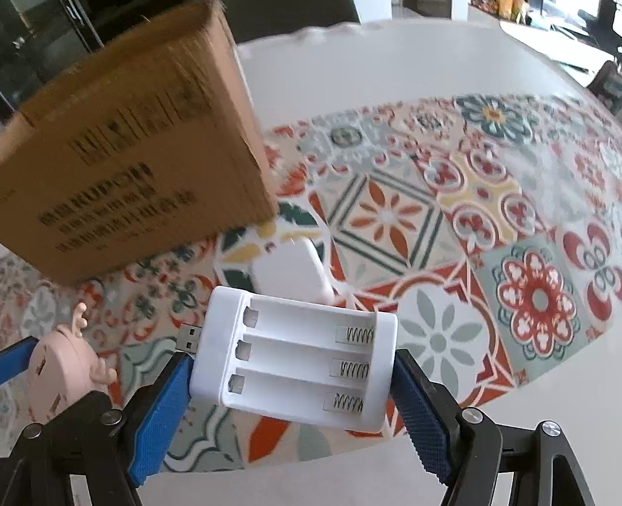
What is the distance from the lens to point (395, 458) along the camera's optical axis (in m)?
0.14

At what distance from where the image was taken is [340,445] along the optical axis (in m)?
0.15

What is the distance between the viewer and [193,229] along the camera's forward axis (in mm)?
215

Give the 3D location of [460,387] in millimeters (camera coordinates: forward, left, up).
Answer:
(157, -94, -80)

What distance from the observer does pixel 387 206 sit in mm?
228

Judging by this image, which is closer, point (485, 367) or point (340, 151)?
point (485, 367)

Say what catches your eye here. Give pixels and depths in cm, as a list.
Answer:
- patterned tablecloth [507, 211]: 21.3 cm
- white rectangular adapter [293, 270]: 17.9 cm
- white USB battery charger [295, 359]: 10.8 cm

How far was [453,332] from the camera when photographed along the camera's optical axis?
17.5 centimetres

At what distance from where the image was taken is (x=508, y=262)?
0.630ft

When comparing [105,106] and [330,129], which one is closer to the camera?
[105,106]

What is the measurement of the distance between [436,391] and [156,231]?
207mm

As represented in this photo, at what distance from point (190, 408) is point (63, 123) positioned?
19.1 cm

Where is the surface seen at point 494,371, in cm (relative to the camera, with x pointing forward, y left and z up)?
(15.8, -11.9, -7.3)

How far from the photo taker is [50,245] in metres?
0.18

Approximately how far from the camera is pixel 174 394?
3.31 inches

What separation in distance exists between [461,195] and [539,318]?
11.6 centimetres

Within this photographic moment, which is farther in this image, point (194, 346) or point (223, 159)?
point (223, 159)

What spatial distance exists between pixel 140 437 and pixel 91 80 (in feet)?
0.98
